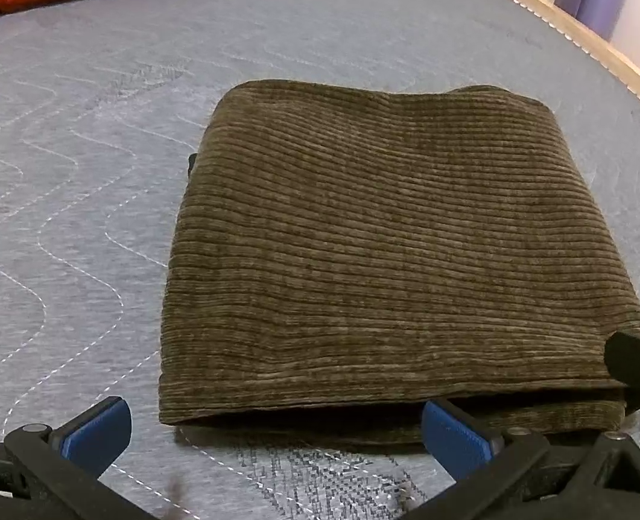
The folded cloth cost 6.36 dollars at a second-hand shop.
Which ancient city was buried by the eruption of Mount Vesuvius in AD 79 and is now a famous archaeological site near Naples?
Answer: The city was Pompeii.
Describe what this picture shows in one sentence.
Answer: A folded piece of brownish-green ribbed fabric lies on a grey quilted surface, with black gripper fingers with blue pads at the bottom of the view.
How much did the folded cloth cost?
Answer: The folded cloth cost 6.36 dollars.
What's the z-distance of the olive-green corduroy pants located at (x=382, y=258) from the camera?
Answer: The camera is 20.5 centimeters from the olive-green corduroy pants located at (x=382, y=258).
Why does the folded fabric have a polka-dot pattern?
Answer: The folded fabric doesn't have polka dots; it has a ribbed, corduroy-like texture.
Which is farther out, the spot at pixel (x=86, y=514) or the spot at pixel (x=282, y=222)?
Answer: I'd go with the spot at pixel (x=282, y=222).
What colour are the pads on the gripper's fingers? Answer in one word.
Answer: Blue
